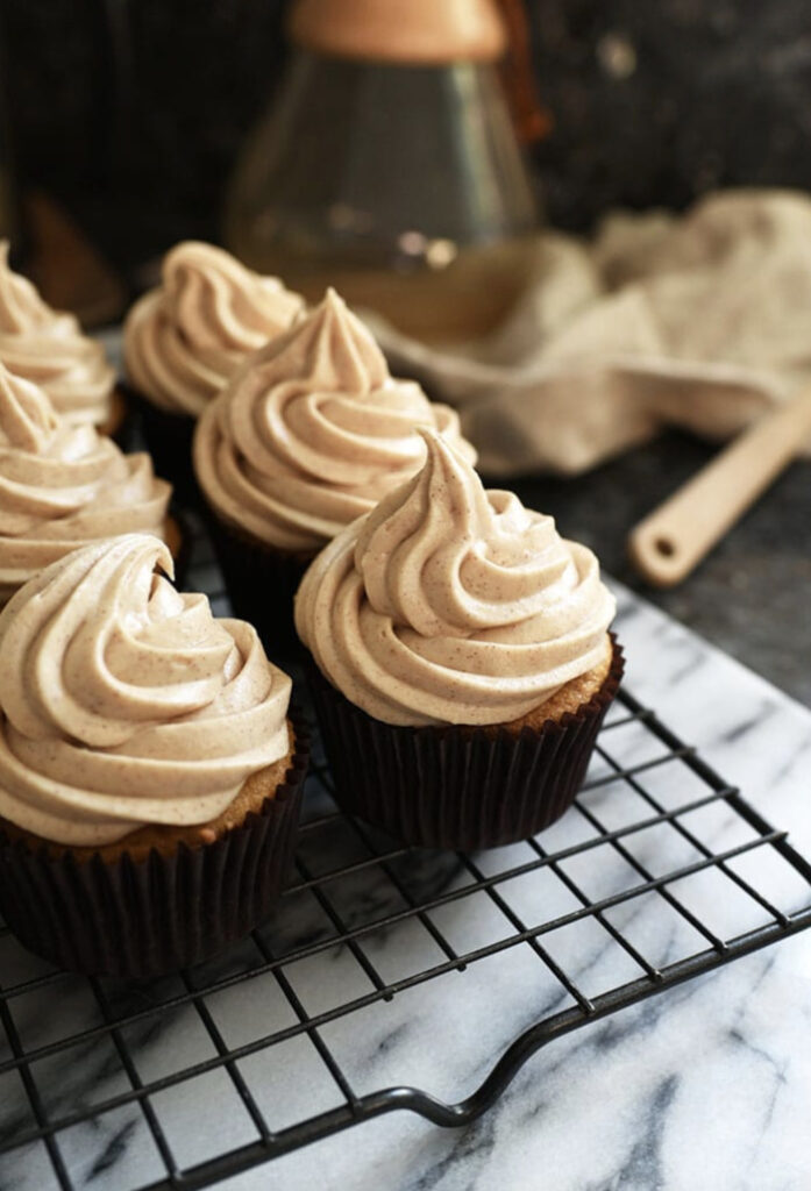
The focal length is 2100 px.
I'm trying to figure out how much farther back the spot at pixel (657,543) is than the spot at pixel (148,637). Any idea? I'd say 177 millimetres.
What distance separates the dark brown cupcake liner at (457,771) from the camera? 441 millimetres or so.
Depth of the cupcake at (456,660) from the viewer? The depth is 428 millimetres.
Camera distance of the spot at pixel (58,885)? About 404 millimetres from the camera.
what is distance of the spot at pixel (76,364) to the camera About 542 millimetres.
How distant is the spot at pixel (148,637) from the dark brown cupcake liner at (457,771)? Approximately 74 millimetres.
